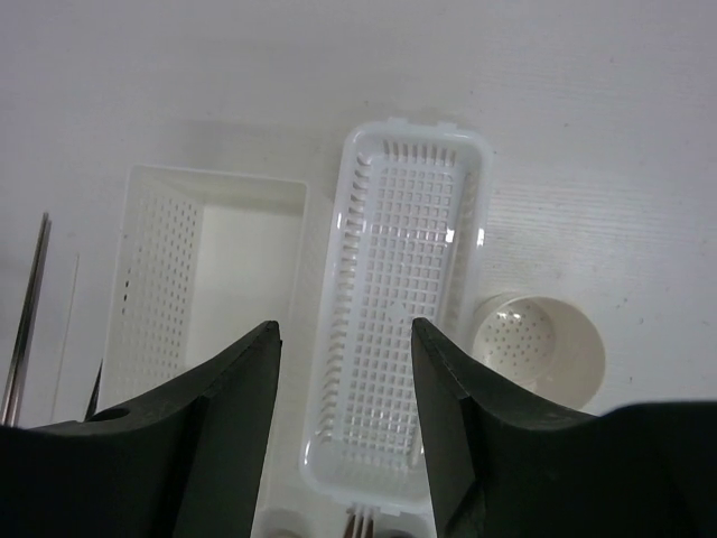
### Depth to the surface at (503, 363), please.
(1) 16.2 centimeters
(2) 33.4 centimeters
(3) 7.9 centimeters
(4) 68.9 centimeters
2

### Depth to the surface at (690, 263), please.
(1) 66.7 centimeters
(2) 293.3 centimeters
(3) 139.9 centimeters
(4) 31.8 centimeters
4

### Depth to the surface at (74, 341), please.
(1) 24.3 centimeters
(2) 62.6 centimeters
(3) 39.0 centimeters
3

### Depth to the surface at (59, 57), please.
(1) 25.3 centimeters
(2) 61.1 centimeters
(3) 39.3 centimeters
3

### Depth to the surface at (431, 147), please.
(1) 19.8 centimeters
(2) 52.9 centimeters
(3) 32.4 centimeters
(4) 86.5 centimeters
3

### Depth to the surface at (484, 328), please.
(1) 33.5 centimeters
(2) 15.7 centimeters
1

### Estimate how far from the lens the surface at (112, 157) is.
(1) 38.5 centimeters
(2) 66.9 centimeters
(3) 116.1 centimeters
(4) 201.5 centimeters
1

